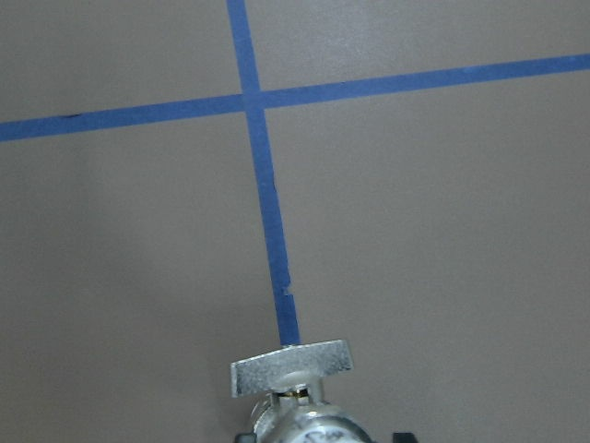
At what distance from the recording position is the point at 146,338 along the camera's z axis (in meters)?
0.21

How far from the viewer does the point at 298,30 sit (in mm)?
239

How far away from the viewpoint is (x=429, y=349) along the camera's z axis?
8.76 inches

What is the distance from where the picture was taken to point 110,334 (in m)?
0.21

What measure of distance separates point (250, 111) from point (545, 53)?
0.580 feet

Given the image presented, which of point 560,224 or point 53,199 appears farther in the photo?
point 560,224

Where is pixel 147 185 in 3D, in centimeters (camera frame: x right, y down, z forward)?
(-7.6, -2.0, 22.1)

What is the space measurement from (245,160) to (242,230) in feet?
0.12

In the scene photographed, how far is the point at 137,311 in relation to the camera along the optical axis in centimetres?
21.3

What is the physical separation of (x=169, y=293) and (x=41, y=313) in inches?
2.44

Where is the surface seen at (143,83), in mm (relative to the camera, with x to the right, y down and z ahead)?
(-81, -74, 227)

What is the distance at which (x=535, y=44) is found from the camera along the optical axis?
0.821 ft

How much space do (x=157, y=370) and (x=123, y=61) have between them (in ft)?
0.53

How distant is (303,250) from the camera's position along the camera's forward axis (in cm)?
22.3

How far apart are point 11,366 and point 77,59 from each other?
15.9cm

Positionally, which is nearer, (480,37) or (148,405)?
(148,405)

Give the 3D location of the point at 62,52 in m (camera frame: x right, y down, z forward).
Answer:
(-0.124, -0.091, 0.226)

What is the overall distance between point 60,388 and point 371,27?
0.25 metres

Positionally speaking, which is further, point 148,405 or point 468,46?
point 468,46

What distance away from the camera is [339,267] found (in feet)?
0.73

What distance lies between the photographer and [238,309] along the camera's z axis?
8.53 inches
